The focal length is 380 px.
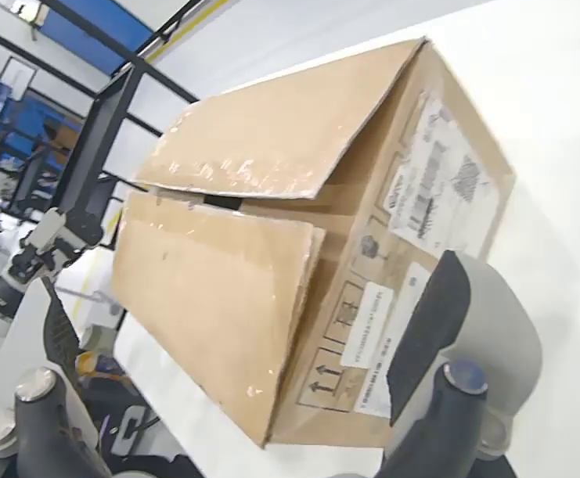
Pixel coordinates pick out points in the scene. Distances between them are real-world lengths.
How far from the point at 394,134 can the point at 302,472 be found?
31.8 centimetres

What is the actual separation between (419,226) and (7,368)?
0.724ft

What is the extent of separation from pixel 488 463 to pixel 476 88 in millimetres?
379

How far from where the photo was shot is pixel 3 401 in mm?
77

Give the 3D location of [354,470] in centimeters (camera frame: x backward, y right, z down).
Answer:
(-32.8, 5.3, 20.0)

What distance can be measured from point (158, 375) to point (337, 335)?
47.0 centimetres

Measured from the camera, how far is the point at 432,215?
0.250 metres

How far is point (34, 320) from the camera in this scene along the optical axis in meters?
0.094

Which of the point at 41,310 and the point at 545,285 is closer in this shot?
the point at 41,310

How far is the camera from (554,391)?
0.255 metres

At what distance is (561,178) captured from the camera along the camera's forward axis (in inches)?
11.63

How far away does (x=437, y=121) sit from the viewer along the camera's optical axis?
0.771 feet

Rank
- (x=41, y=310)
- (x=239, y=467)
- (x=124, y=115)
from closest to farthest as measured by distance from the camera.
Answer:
(x=41, y=310), (x=239, y=467), (x=124, y=115)

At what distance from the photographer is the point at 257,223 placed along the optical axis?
0.235 m

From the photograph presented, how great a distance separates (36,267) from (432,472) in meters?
0.469

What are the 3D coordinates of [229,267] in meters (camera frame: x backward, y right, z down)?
(-0.248, -0.042, 0.021)

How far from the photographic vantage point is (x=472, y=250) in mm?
292

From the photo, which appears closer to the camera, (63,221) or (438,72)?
(438,72)

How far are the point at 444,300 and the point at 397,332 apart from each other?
162 mm

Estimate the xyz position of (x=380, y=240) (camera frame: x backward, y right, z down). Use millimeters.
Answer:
(-222, 50, 3)

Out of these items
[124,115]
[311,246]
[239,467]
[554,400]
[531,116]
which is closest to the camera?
[311,246]

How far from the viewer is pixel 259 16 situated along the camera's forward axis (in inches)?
92.33

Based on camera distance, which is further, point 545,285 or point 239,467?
point 239,467
